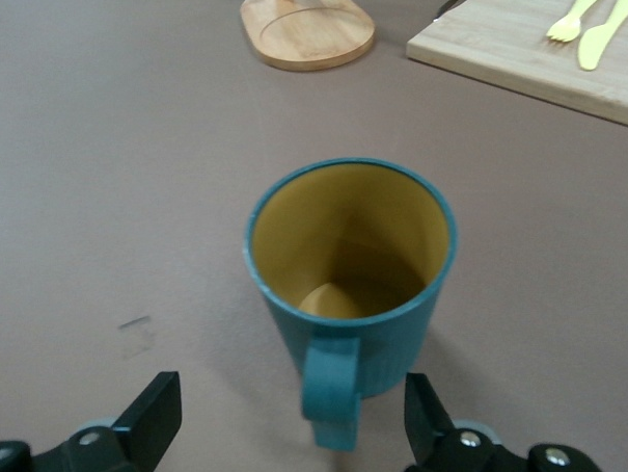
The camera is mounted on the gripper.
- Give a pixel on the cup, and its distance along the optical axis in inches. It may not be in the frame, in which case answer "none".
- 351,262, 9.4 inches
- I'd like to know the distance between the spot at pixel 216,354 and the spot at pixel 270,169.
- Approx. 6.2 inches.
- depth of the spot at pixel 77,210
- Approx. 12.8 inches.
